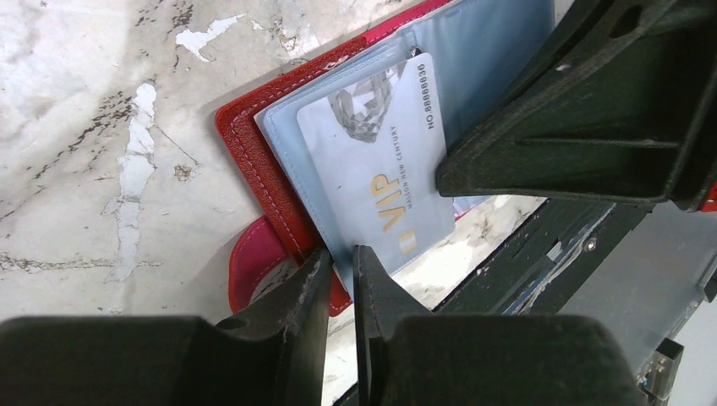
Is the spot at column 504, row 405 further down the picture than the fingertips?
Yes.

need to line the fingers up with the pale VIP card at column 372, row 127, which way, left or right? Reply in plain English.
right

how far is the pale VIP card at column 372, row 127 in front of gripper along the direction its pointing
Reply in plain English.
Still 0.9 inches.

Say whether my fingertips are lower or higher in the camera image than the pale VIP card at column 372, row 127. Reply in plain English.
The fingertips are lower in the camera image.

